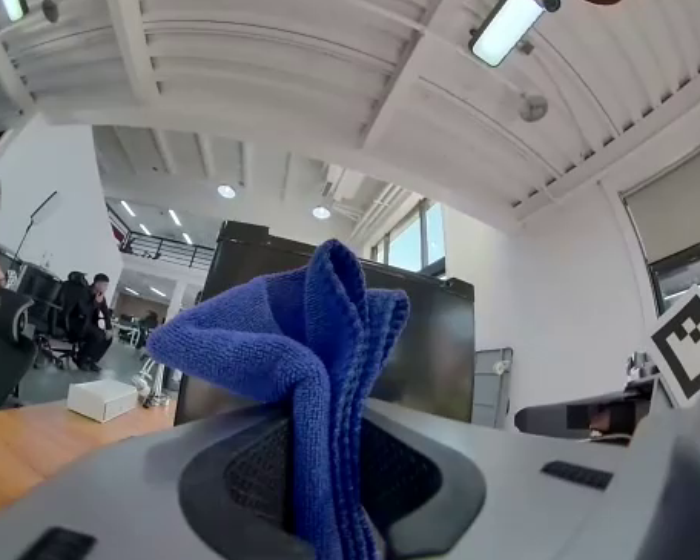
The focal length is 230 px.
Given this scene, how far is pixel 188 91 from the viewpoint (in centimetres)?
135.2

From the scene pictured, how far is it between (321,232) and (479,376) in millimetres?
5867

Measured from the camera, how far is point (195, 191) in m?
5.728

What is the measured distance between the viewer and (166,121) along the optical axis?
1373 mm

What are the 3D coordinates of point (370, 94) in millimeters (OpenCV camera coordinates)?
(184, -1411, 1511)

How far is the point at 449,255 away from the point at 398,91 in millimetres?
2678

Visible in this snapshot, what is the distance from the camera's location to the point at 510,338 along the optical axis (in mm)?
2253

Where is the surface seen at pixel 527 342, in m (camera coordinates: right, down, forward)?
(1.809, 0.622, 2.049)

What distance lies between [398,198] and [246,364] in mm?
6109

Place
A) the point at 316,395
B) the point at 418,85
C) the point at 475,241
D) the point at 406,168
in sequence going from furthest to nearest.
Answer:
the point at 475,241 → the point at 406,168 → the point at 418,85 → the point at 316,395

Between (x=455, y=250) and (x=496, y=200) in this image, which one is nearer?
(x=496, y=200)

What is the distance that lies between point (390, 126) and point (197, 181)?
253.94 inches

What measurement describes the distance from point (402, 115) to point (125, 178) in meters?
8.011

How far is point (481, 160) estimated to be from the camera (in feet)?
6.397

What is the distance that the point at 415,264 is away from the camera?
203.12 inches

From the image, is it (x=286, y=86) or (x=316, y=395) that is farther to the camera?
(x=286, y=86)

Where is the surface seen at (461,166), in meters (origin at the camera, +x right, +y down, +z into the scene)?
(1.086, -1.092, 2.046)

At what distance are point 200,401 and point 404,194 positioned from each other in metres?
5.852

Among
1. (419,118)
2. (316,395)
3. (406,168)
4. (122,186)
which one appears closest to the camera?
(316,395)

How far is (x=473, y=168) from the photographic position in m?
2.047

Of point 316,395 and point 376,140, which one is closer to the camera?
point 316,395

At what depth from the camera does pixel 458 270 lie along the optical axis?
10.728ft

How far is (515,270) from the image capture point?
2.390 meters
